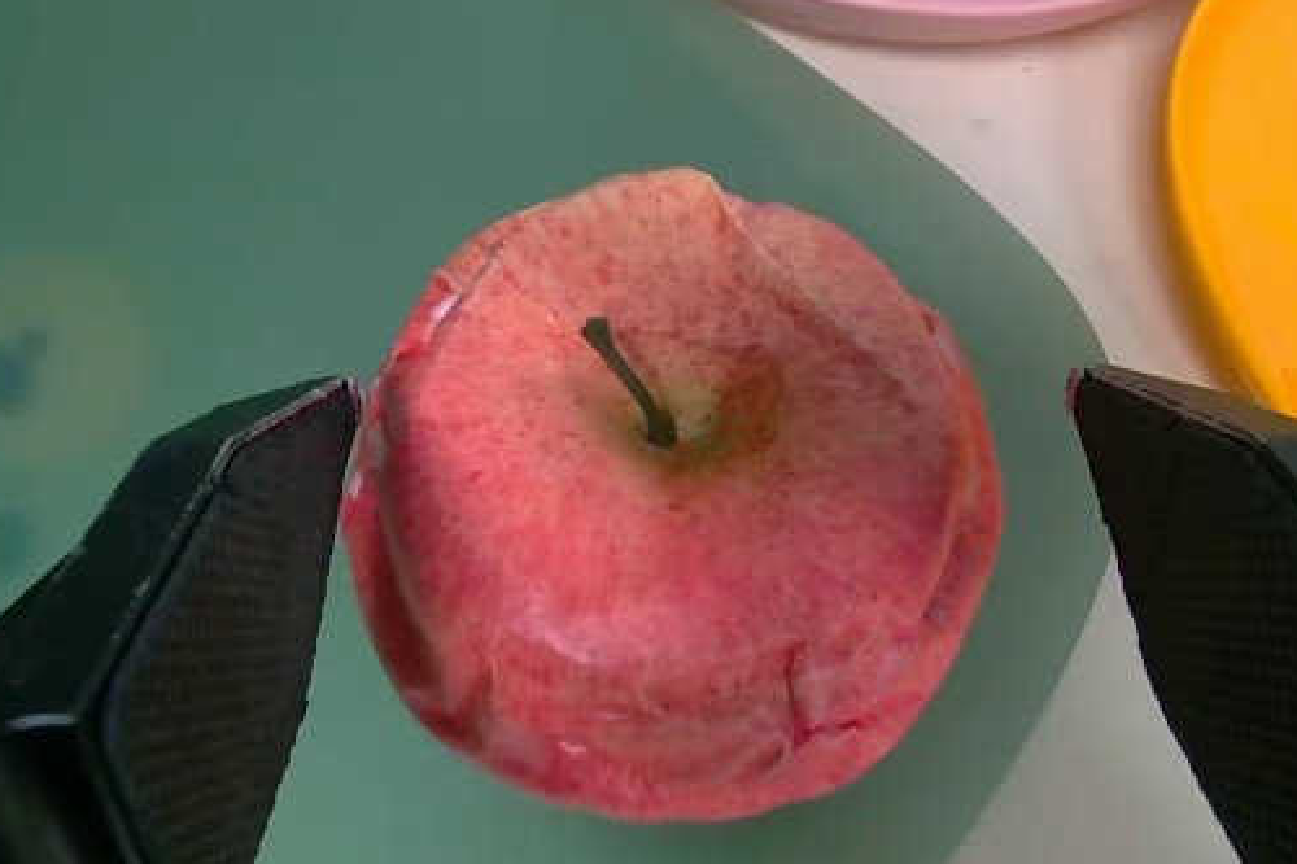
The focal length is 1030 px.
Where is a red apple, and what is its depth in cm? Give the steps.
Pixel: (693, 626)
Endpoints: (375, 391), (971, 618)
Size in the image = sqrt((971 - 375)^2 + (618 - 391)^2) = 638 px
Real size: about 6.1 cm
Distance from the camera = focal length * real size / size in the image = 1030 * 6.1 / 638 = 9.8 cm
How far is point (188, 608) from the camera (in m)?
0.065
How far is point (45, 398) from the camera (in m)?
0.187
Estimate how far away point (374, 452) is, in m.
0.098
